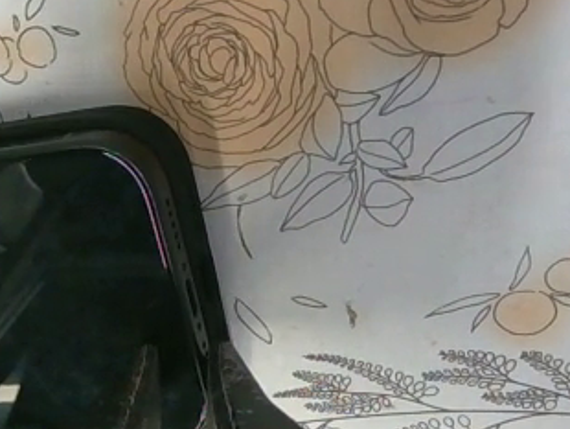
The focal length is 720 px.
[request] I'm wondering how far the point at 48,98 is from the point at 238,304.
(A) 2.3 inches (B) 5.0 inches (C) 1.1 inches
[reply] A
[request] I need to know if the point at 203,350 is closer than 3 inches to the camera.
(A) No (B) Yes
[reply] A
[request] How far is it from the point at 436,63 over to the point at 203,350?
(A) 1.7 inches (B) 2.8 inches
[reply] B
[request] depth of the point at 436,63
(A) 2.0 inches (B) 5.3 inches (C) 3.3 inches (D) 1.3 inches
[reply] B
